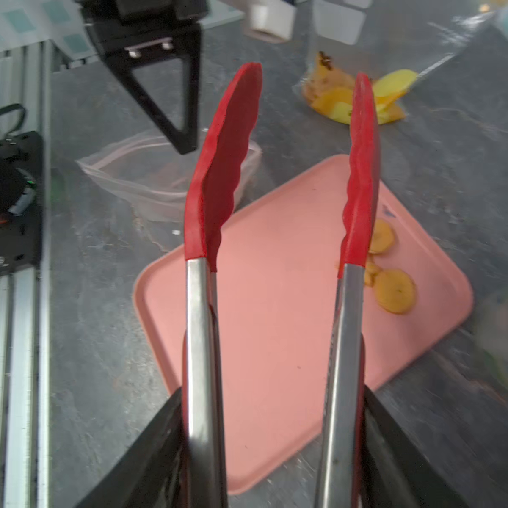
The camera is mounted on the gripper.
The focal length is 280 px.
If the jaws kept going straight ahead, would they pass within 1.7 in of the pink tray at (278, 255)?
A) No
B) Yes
A
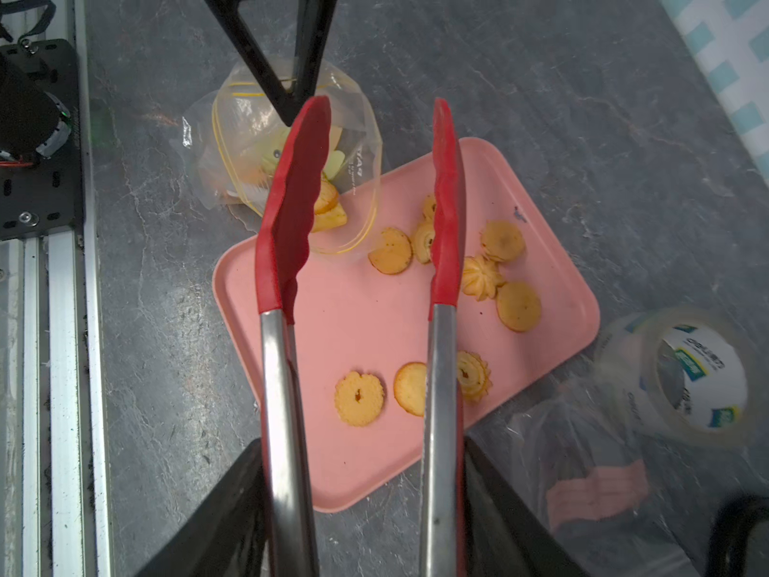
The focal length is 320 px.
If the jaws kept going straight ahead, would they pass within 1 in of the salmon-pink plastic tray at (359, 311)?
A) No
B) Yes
A
